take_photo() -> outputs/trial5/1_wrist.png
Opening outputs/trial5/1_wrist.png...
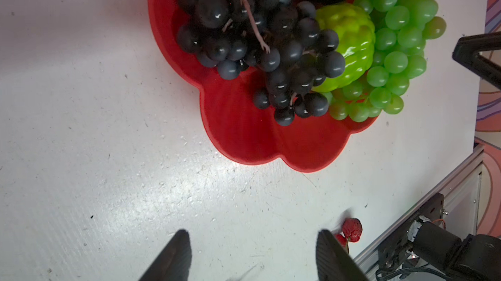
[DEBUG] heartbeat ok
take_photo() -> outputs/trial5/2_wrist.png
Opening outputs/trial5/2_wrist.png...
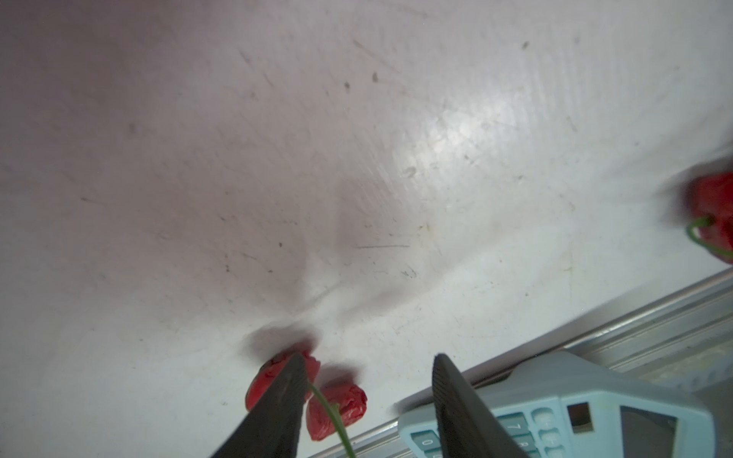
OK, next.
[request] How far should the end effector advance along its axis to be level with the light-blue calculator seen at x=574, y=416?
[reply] 1.6 centimetres
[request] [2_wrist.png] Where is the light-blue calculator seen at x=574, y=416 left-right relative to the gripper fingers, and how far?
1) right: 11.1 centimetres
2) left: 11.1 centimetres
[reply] 1
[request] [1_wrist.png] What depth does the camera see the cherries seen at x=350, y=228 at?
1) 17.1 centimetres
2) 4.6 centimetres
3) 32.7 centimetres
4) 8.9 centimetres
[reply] 3
